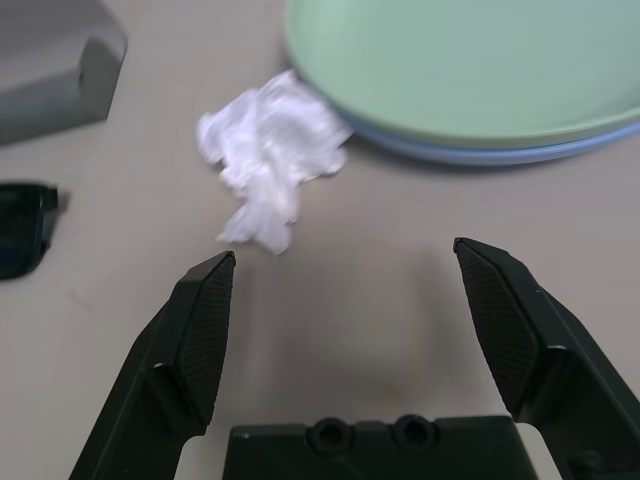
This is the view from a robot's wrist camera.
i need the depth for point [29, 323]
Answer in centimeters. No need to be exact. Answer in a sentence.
Relative to the camera, point [29, 323] sits at a depth of 20 cm.
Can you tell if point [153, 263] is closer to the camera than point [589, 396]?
No
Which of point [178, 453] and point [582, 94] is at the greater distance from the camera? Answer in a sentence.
Between point [178, 453] and point [582, 94], the greater distance from the camera belongs to point [582, 94].
